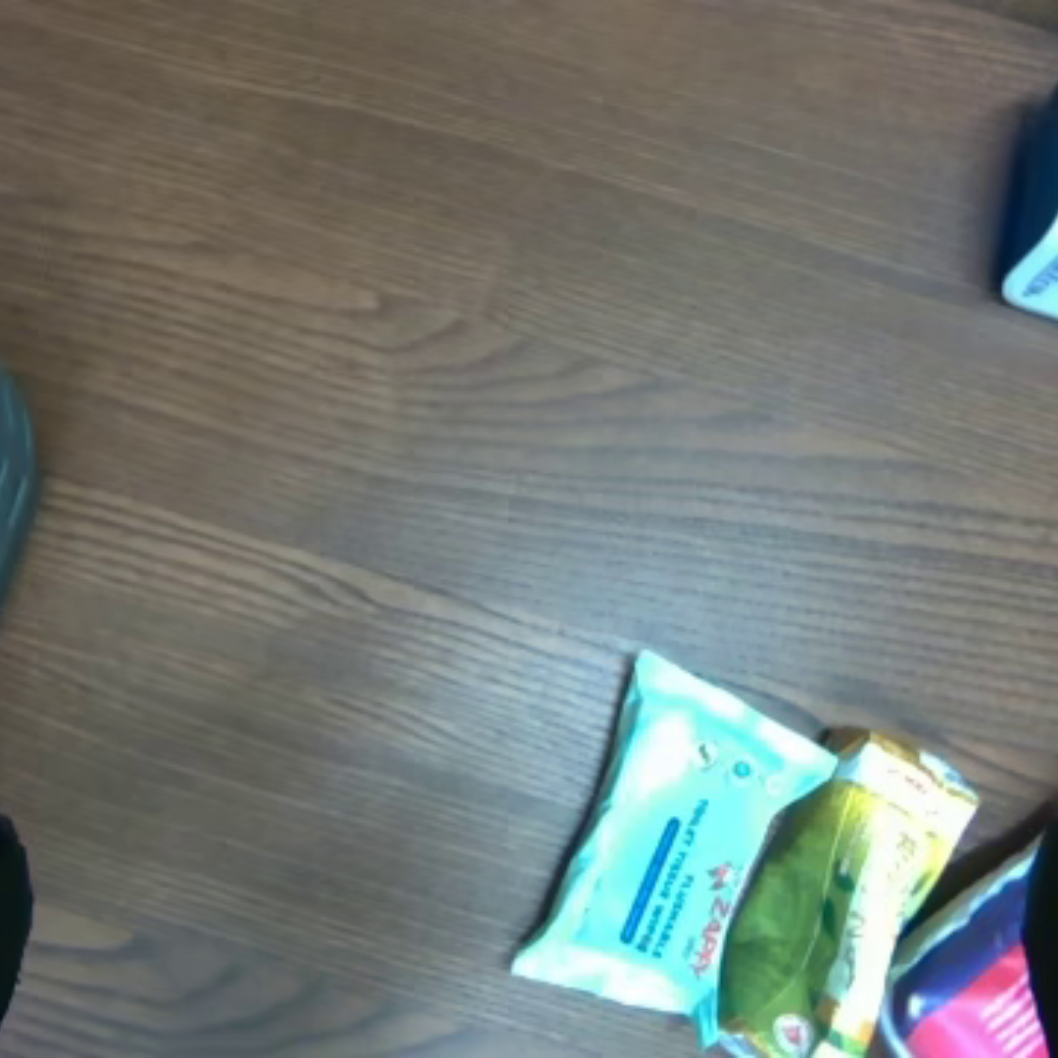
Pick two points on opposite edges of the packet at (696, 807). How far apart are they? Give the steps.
Actual size ≈ 12.3 cm
Edges: (619, 1000), (740, 700)
Apparent size = √((740 - 619)² + (1000 - 700)²) = 323 px
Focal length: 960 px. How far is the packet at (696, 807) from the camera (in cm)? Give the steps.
Depth = focal length · actual size / apparent size = 960 · 12.3 / 323 = 36.6 cm
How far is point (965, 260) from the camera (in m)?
0.462
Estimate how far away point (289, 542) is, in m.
0.403
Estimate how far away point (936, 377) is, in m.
0.447
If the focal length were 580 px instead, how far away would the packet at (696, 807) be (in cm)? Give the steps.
Depth = focal length · actual size / apparent size = 580 · 12.3 / 323 = 22.1 cm
